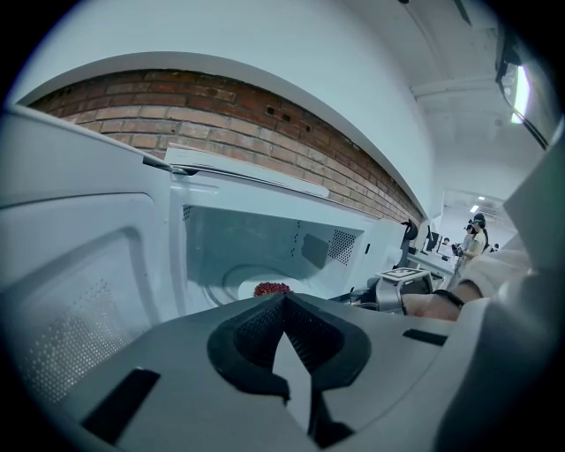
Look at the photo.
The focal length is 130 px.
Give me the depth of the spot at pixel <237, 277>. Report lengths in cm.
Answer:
approx. 31.5 centimeters
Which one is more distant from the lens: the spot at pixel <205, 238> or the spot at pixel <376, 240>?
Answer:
the spot at pixel <205, 238>
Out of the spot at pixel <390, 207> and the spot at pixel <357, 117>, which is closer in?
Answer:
the spot at pixel <357, 117>
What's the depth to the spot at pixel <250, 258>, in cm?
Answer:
approx. 41.0 centimeters
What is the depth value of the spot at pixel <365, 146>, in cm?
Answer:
approx. 63.7 centimeters
